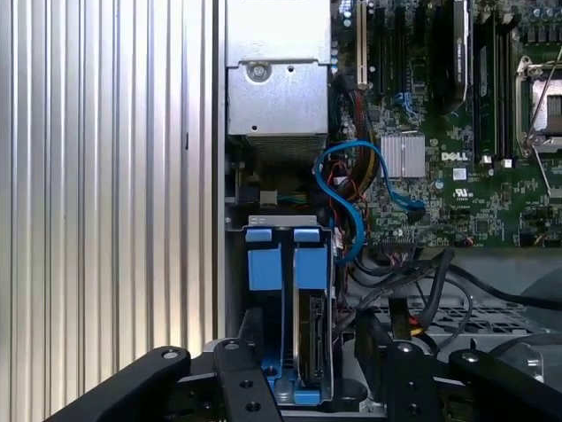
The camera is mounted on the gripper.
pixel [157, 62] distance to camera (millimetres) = 388
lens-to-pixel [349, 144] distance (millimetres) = 252
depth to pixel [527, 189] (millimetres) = 352
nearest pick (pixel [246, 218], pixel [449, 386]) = pixel [449, 386]
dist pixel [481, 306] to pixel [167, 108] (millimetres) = 393
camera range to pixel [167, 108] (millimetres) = 389
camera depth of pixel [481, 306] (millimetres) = 351
